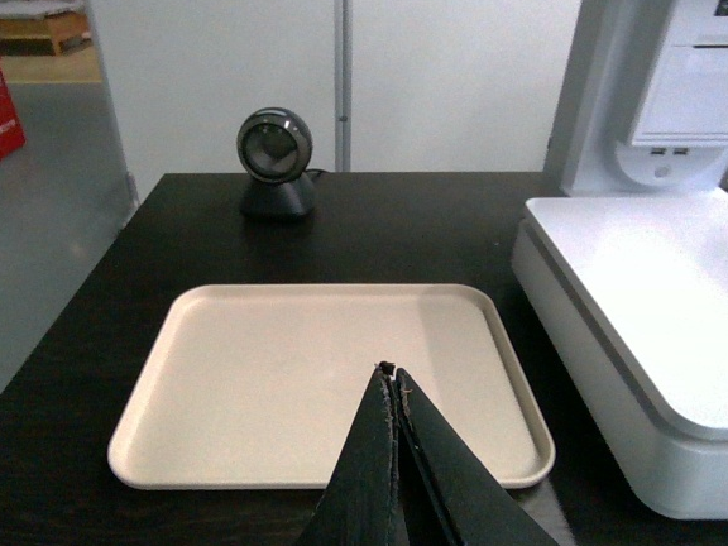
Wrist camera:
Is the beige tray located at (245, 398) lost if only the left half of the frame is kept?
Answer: no
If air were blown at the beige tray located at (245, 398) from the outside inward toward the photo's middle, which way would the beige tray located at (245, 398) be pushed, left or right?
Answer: right
